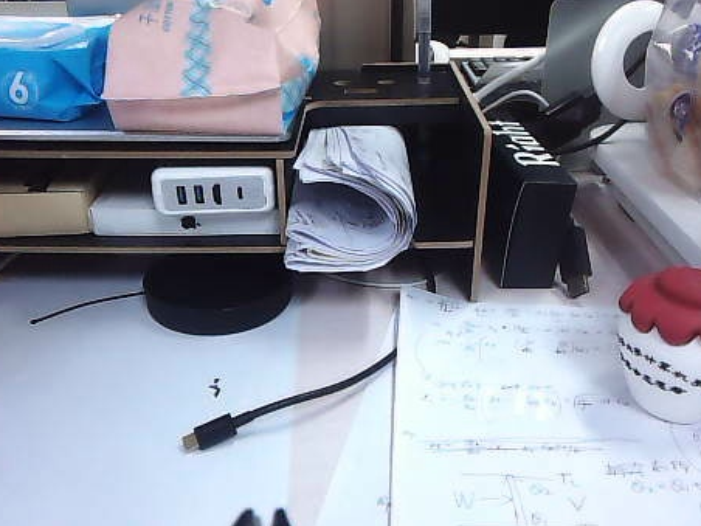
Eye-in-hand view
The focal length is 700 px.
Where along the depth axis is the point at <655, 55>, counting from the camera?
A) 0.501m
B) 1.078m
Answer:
A)
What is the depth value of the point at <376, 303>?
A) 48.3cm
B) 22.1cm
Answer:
A)
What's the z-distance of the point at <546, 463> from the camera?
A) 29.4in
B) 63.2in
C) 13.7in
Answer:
C)
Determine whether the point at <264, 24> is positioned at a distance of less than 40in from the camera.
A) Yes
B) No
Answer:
A)
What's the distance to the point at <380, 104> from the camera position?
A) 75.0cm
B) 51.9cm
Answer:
B)
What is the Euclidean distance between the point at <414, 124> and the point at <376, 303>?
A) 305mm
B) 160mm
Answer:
B)
